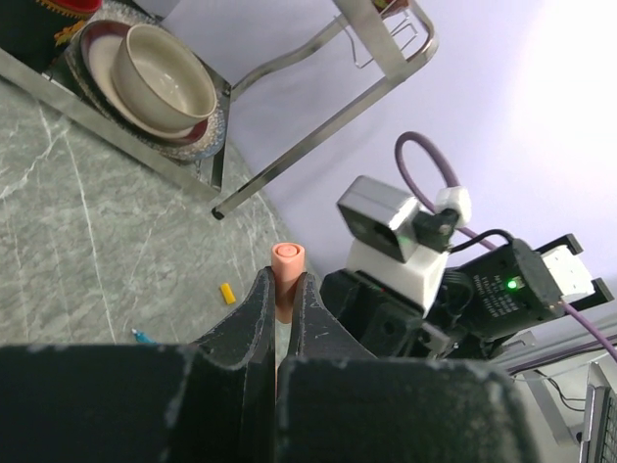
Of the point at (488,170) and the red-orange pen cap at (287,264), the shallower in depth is the red-orange pen cap at (287,264).
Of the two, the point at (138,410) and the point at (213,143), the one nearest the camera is the point at (138,410).
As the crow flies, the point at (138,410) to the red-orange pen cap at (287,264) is 0.105 metres.
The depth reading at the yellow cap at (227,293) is 0.550 metres.
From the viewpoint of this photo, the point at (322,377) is 0.032 metres away.
